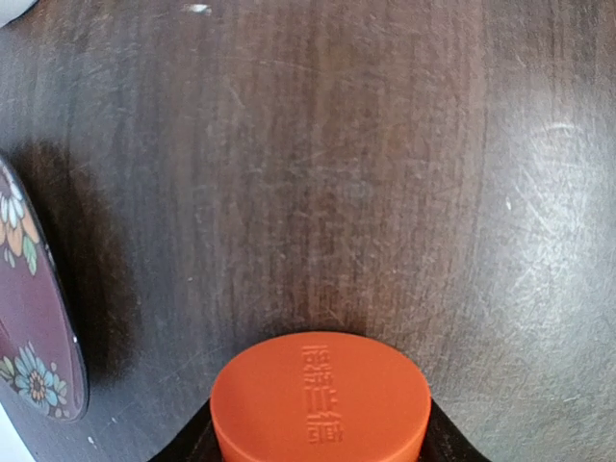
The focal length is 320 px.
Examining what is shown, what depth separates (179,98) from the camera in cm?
9.0

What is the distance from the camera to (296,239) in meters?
0.095

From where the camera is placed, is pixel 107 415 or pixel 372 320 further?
pixel 107 415

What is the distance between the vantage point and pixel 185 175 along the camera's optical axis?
9.6 cm

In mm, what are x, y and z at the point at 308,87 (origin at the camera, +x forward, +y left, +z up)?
(83, 2, 43)

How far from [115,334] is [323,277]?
0.324ft

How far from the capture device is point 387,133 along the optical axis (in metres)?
0.083

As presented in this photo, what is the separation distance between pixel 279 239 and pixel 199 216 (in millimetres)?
27

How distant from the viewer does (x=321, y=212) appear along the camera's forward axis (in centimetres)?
9.2

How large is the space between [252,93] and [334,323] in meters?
0.074

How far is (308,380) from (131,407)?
11.9cm

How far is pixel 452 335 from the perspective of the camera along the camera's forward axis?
0.094m

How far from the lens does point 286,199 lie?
92 mm

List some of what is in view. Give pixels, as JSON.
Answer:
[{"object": "dark red floral plate", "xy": [34, 328]}]

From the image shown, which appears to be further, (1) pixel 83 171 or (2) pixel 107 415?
(2) pixel 107 415

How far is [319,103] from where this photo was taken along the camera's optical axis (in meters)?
0.084

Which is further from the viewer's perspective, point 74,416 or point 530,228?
point 74,416

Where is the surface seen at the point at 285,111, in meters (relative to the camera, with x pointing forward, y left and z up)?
(0.086, 0.009, 0.037)
